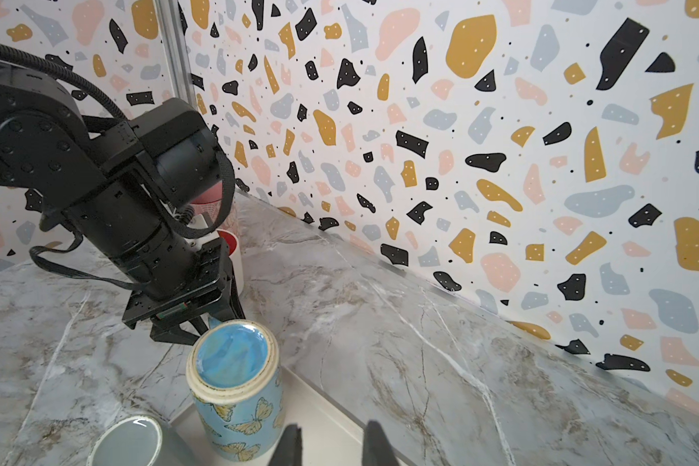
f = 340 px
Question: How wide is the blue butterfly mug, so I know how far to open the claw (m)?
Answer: 0.079 m

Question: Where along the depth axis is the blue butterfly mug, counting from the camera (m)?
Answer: 0.317 m

